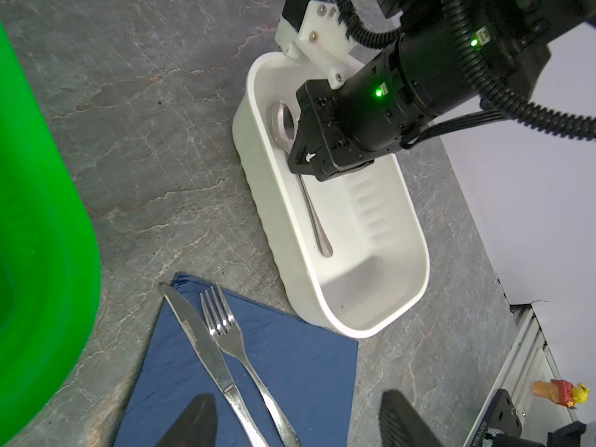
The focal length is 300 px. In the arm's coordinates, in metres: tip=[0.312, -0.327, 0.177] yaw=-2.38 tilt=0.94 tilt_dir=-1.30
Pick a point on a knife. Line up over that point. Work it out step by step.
Knife: pixel (209, 352)
Where the gripper would land: (171, 378)
Gap right in the picture ≈ 0.026 m
Gap up in the picture ≈ 0.016 m
Picture right, in the arm's axes = (cos(yaw), sin(yaw)) = (cos(-2.38), sin(-2.38)) = (-0.724, -0.690)
Picture up, in the arm's axes = (-sin(yaw), cos(yaw)) = (0.690, -0.724)
Move = gap right × picture right + gap up × picture up = 0.026 × (-0.724, -0.690) + 0.016 × (0.690, -0.724) = (-0.008, -0.030) m
Goal = tip + move = (0.312, -0.327) + (-0.008, -0.030) = (0.304, -0.357) m
Distance to move = √((-0.008)² + (-0.030)²) = 0.031 m
Lined up to begin with (within 0.02 m)? 0.031 ≥ 0.02, so no
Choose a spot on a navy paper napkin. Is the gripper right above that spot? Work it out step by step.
Navy paper napkin: pixel (303, 358)
Where the gripper would land: (171, 378)
Gap right in the picture ≈ 0.119 m
Gap up in the picture ≈ 0.011 m
Picture right, in the arm's axes = (cos(yaw), sin(yaw)) = (cos(-2.38), sin(-2.38)) = (-0.724, -0.690)
Picture up, in the arm's axes = (-sin(yaw), cos(yaw)) = (0.690, -0.724)
Move = gap right × picture right + gap up × picture up = 0.119 × (-0.724, -0.690) + 0.011 × (0.690, -0.724) = (-0.079, -0.090) m
Goal = tip + move = (0.312, -0.327) + (-0.079, -0.090) = (0.233, -0.417) m
Distance to move = √((-0.079)² + (-0.090)²) = 0.120 m
Lined up (within 0.02 m)? 0.120 ≥ 0.02, so no
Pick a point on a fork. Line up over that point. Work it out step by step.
Fork: pixel (221, 321)
Where the gripper would land: (171, 378)
Gap right in the picture ≈ 0.034 m
Gap up in the picture ≈ 0.039 m
Picture right, in the arm's axes = (cos(yaw), sin(yaw)) = (cos(-2.38), sin(-2.38)) = (-0.724, -0.690)
Picture up, in the arm's axes = (-sin(yaw), cos(yaw)) = (0.690, -0.724)
Move = gap right × picture right + gap up × picture up = 0.034 × (-0.724, -0.690) + 0.039 × (0.690, -0.724) = (0.002, -0.052) m
Goal = tip + move = (0.312, -0.327) + (0.002, -0.052) = (0.314, -0.379) m
Distance to move = √(0.002² + (-0.052)²) = 0.052 m
Lined up to begin with (within 0.02 m)? 0.052 ≥ 0.02, so no
